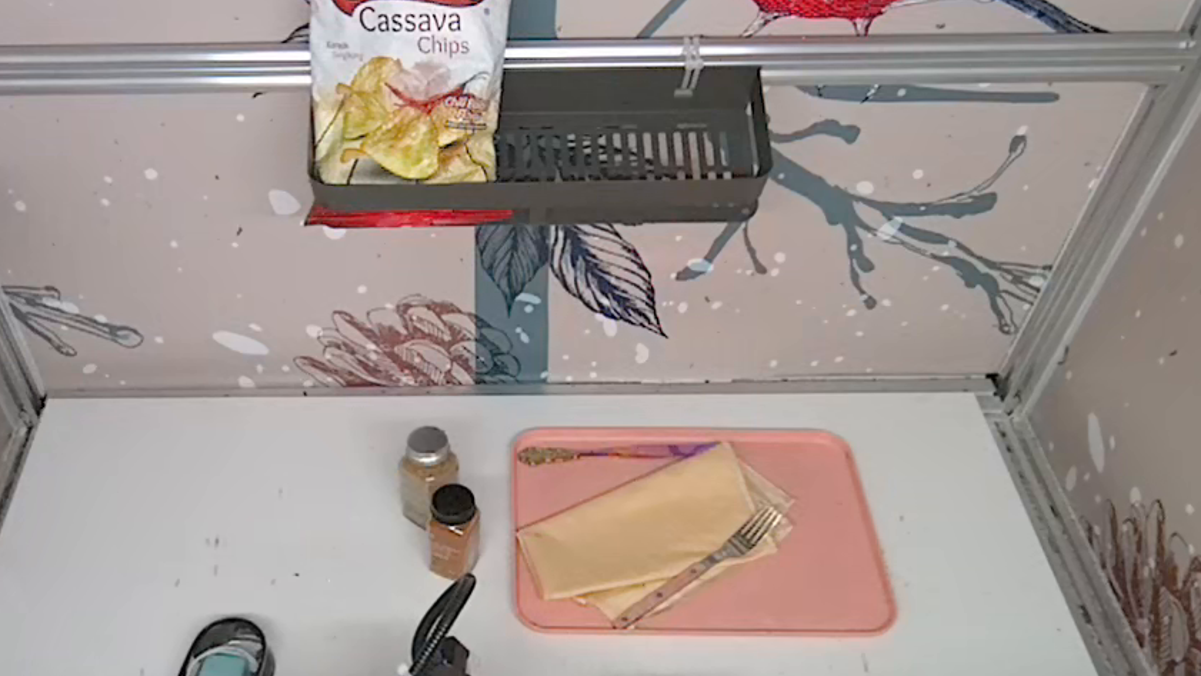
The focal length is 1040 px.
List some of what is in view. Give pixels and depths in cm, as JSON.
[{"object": "clear pouch black zipper", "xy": [224, 673], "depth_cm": 96.2}, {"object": "pink tray", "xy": [619, 529], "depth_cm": 109.2}, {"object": "pink handled fork", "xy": [757, 529], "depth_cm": 107.6}, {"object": "yellow folded napkin", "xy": [623, 529], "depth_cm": 109.2}, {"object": "Chuba cassava chips bag", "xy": [407, 12], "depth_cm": 83.9}, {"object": "shichimi spice jar", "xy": [430, 465], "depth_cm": 103.8}]
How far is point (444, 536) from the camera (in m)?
1.01
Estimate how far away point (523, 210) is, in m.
0.92
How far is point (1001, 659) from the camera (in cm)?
99.8
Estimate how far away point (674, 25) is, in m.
0.95
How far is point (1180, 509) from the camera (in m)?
0.99
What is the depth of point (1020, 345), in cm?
121.6
